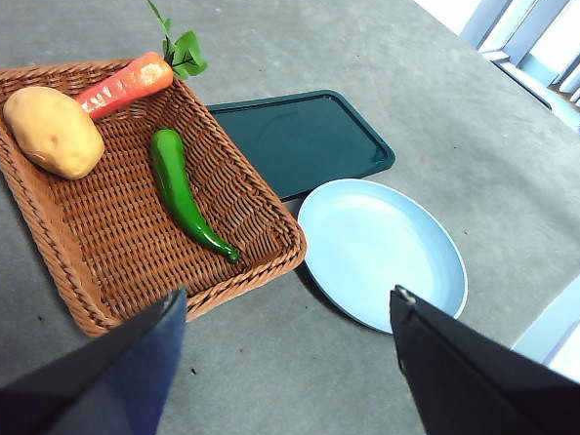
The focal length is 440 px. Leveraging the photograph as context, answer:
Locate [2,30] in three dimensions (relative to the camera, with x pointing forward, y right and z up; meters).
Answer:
(0.517, -0.337, 0.220)

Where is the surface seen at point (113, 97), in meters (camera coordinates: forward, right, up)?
(0.432, -0.171, 0.118)

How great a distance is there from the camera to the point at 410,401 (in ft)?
1.30

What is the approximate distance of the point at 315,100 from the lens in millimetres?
642

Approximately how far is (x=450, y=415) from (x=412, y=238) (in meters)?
0.45

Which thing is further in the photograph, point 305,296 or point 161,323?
point 305,296

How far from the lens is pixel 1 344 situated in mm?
317

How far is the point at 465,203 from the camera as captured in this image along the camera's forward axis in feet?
2.01

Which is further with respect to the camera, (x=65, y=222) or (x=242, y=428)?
(x=65, y=222)

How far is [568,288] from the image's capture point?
0.57m

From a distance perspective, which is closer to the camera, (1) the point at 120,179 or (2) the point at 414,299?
(2) the point at 414,299

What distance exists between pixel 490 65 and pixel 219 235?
800mm

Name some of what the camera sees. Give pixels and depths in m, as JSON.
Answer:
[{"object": "carrot", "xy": [124, 84], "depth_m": 0.433}, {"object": "wicker basket", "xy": [47, 237], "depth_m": 0.312}, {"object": "potato", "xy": [51, 132], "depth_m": 0.368}, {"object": "dark green pepper", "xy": [182, 189], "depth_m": 0.413}]

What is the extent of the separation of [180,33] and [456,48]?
0.61 meters

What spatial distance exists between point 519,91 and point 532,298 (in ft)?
1.83

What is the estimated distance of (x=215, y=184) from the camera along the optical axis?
44.0 centimetres

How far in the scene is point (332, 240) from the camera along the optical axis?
48.4 cm

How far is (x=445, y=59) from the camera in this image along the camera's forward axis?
0.90 m
